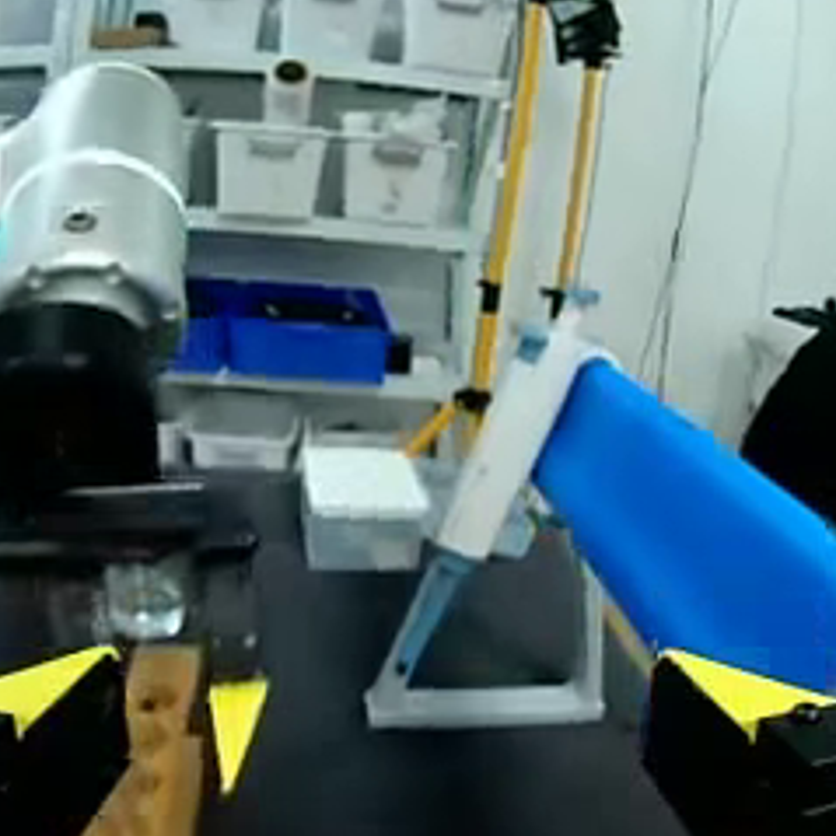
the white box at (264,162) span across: 25.1 cm
